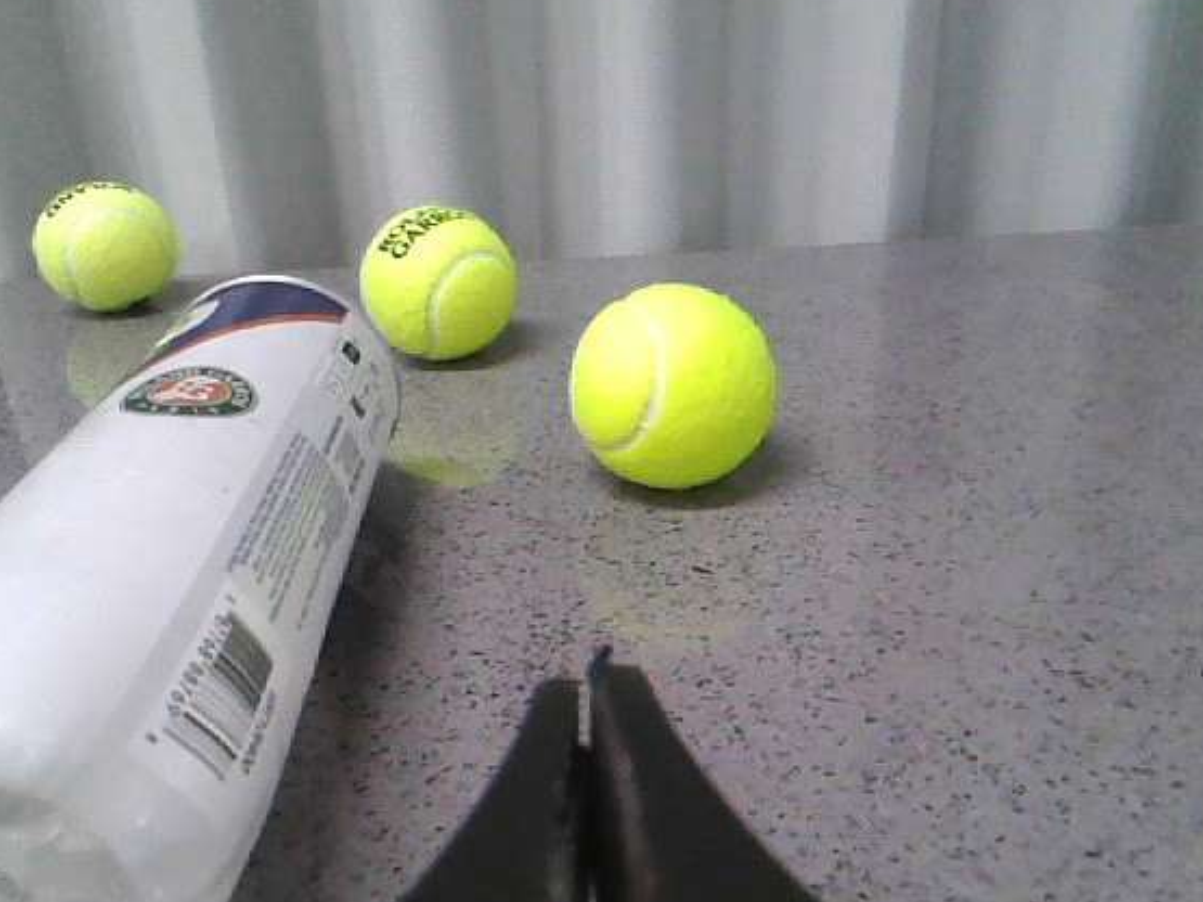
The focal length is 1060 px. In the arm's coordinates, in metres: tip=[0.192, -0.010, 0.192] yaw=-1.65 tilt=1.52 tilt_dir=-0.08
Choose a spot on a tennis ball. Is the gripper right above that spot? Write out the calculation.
Tennis ball: at (673, 376)
Spot straight below the gripper: below the image
Error right in the image ≈ 0.024 m
Error up in the image ≈ 0.207 m
Image right, in the arm's axes = (cos(yaw), sin(yaw)) = (cos(-1.65), sin(-1.65)) = (-0.079, -0.997)
Image up, in the arm's axes = (-sin(yaw), cos(yaw)) = (0.997, -0.079)
Move = error right × image right + error up × image up = 0.024 × (-0.079, -0.997) + 0.207 × (0.997, -0.079) = (0.204, -0.040) m
New position = tip + move = (0.192, -0.010) + (0.204, -0.040) = (0.396, -0.050) m
Distance to move = √(0.204² + (-0.040)²) = 0.208 m
Lined up (within 0.02 m)? 0.208 ≥ 0.02, so no
